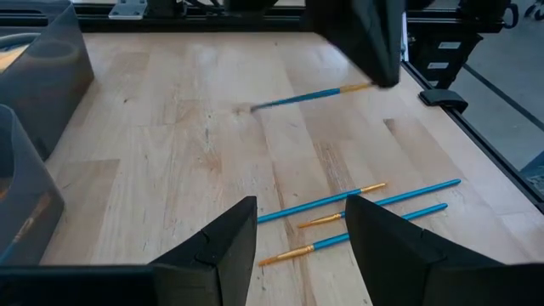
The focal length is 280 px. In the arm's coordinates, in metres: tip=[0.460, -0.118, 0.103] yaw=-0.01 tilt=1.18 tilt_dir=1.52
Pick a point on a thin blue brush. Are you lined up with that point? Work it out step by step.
Thin blue brush: pixel (310, 96)
Where the gripper would land if lowered straight down: (277, 301)
Offset right in the picture ≈ 0.043 m
Offset up in the picture ≈ 0.238 m
Picture right, in the arm's axes = (cos(yaw), sin(yaw)) = (cos(-0.01), sin(-0.01)) = (1.000, -0.010)
Picture up, in the arm's axes = (-sin(yaw), cos(yaw)) = (0.010, 1.000)
Move = offset right × picture right + offset up × picture up = 0.043 × (1.000, -0.010) + 0.238 × (0.010, 1.000) = (0.045, 0.238) m
Target = tip + move = (0.460, -0.118) + (0.045, 0.238) = (0.505, 0.120) m
Distance to move = √(0.045² + 0.238²) = 0.242 m
Lined up (within 0.02 m)? 0.242 ≥ 0.02, so no
